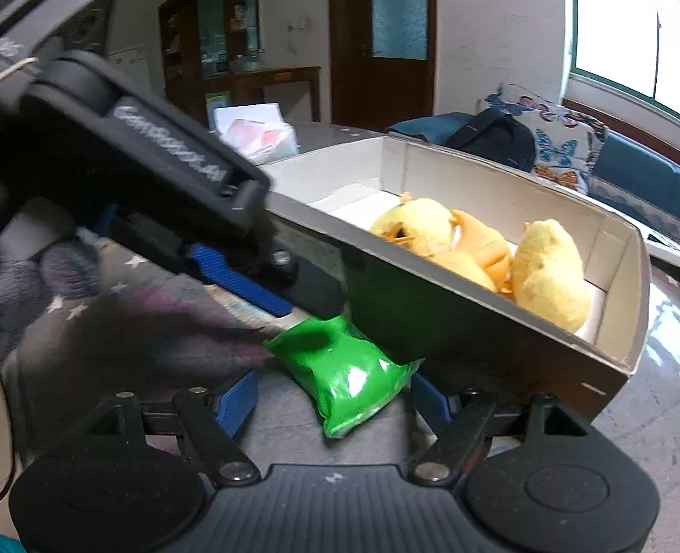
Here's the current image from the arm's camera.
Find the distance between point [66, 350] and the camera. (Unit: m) Its depth is about 0.19 meters.
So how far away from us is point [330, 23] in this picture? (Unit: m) Around 1.94 meters.
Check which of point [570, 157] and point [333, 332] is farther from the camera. Point [570, 157], by depth.
